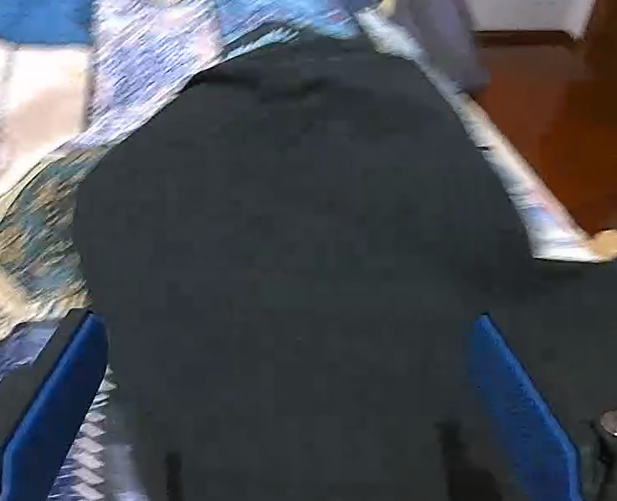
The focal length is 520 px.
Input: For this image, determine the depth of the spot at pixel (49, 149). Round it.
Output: 0.49 m.
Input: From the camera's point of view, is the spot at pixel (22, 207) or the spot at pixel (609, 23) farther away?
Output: The spot at pixel (609, 23).
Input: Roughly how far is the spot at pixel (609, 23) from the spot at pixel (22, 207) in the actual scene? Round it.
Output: 2.13 m.
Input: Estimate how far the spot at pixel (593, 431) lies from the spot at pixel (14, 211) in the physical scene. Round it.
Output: 0.44 m.
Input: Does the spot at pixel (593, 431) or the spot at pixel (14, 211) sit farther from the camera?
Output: The spot at pixel (14, 211).
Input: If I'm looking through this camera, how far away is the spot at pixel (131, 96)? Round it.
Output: 0.54 m.
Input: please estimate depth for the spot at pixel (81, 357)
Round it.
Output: 0.10 m.
